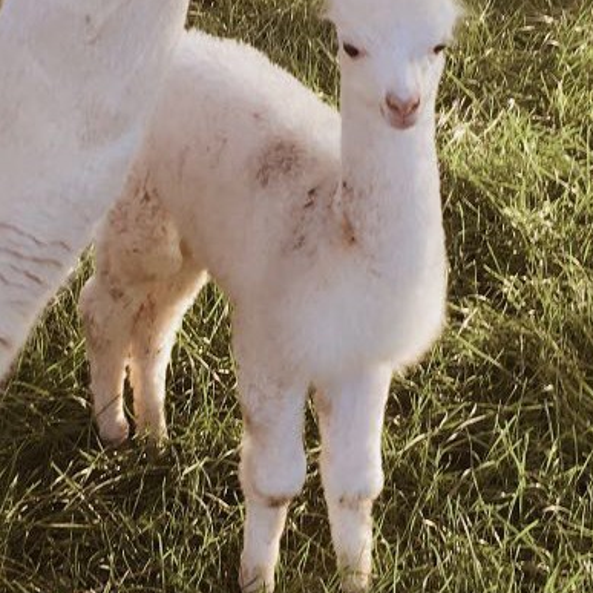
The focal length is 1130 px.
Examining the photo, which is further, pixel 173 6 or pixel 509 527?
pixel 509 527

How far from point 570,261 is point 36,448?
125cm

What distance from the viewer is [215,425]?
2324 millimetres

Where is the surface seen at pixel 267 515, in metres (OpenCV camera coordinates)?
(-0.05, 0.38, 1.96)

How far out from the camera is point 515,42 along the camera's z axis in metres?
3.34

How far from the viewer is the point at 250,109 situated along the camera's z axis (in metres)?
2.00

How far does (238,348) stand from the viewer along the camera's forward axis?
1946 millimetres

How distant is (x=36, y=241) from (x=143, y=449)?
1.13 meters

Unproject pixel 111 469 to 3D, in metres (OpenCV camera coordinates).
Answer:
(-0.37, 0.35, 2.31)

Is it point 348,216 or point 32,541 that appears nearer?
point 348,216

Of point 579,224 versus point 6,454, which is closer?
point 6,454

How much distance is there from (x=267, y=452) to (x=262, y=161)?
0.50 metres

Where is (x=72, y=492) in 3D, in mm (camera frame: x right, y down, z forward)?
(-432, 379, 2227)

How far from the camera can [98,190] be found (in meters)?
1.25

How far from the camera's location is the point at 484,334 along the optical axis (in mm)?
2449

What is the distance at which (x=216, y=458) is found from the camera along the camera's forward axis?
2263 millimetres

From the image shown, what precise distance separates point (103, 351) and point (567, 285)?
1046 mm

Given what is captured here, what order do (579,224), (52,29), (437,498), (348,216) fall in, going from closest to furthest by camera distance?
1. (52,29)
2. (348,216)
3. (437,498)
4. (579,224)

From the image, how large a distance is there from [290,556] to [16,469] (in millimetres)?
601

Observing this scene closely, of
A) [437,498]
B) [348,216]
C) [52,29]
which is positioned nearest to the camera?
[52,29]

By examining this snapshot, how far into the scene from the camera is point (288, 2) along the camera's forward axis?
3272mm

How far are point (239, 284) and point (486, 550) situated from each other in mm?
648

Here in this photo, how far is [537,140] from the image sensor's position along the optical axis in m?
2.88
